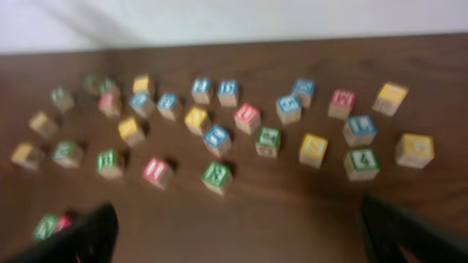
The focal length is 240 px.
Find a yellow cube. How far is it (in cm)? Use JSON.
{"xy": [314, 145], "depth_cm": 32.3}
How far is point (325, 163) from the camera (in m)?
0.338
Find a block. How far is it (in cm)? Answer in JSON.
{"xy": [414, 146], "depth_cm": 29.6}
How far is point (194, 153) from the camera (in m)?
0.389
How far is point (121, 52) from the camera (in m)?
0.598
